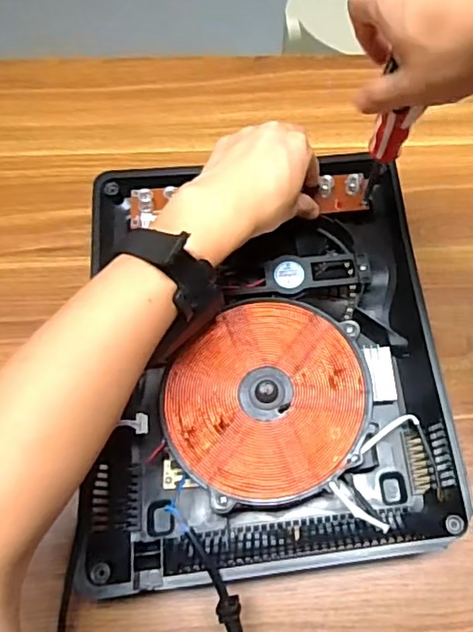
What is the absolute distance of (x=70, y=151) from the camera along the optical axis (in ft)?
1.992

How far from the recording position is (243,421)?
429mm

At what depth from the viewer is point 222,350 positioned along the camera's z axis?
452 mm

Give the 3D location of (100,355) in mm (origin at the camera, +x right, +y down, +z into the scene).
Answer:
(-70, 21, 314)

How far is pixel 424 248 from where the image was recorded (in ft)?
1.716

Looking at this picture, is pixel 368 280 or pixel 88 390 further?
pixel 368 280

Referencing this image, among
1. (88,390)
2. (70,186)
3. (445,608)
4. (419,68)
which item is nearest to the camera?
(419,68)

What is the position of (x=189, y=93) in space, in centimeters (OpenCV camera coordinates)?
(-4.7, -24.1, 62.2)

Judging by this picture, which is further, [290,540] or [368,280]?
[368,280]

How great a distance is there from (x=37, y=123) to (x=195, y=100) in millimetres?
164

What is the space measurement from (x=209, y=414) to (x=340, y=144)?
0.323 meters

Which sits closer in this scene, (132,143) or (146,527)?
(146,527)

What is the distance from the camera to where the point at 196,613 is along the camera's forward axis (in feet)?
1.419

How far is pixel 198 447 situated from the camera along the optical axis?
0.424 meters

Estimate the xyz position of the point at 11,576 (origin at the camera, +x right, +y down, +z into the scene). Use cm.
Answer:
(-10.1, 12.0, 28.1)

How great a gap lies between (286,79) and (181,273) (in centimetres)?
37.6

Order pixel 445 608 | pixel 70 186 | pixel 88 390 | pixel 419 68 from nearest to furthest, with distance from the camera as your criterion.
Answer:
pixel 419 68 < pixel 88 390 < pixel 445 608 < pixel 70 186

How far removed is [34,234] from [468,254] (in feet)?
1.367

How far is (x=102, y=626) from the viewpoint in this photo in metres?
0.433

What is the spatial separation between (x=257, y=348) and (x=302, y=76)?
0.348m

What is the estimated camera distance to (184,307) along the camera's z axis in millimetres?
355

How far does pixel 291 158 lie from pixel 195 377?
18.0cm

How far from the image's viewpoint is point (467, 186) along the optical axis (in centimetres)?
54.6
